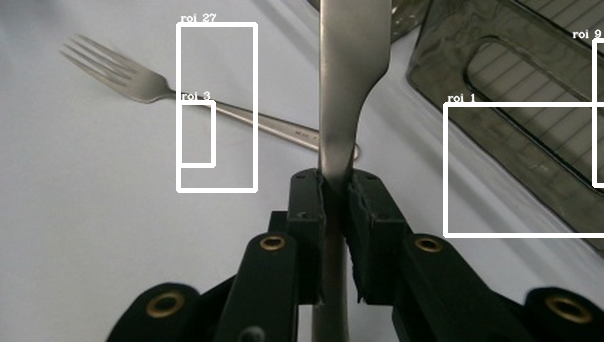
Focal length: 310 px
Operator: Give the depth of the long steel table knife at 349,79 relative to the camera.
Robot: 3.5 inches
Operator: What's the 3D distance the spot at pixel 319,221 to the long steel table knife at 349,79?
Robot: 1.7 inches
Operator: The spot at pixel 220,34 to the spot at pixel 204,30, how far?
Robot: 0.5 inches
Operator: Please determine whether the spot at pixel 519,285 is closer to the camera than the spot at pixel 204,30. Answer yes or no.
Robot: yes
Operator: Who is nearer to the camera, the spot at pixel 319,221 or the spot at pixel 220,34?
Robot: the spot at pixel 319,221
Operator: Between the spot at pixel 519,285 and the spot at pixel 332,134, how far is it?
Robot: 4.7 inches
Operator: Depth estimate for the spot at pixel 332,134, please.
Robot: 3.7 inches
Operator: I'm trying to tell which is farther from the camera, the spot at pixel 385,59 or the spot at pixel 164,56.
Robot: the spot at pixel 164,56
